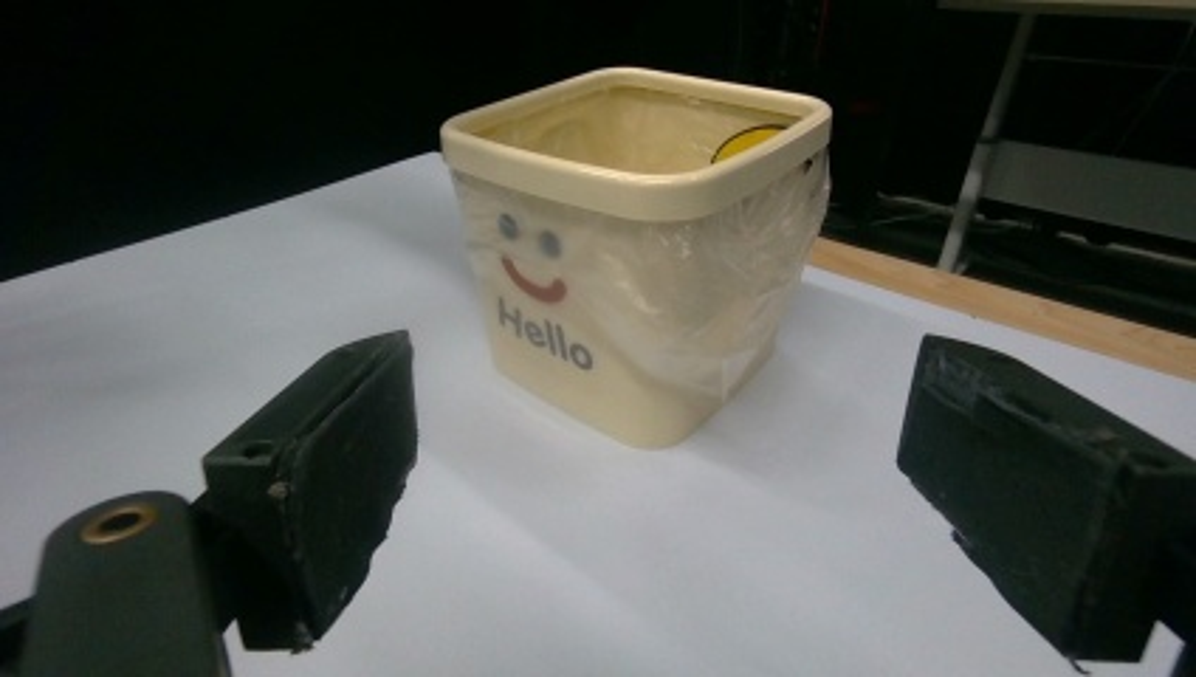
<question>Before I do anything, I need to know how wide the bin is.</question>
<answer>17.0 centimetres</answer>
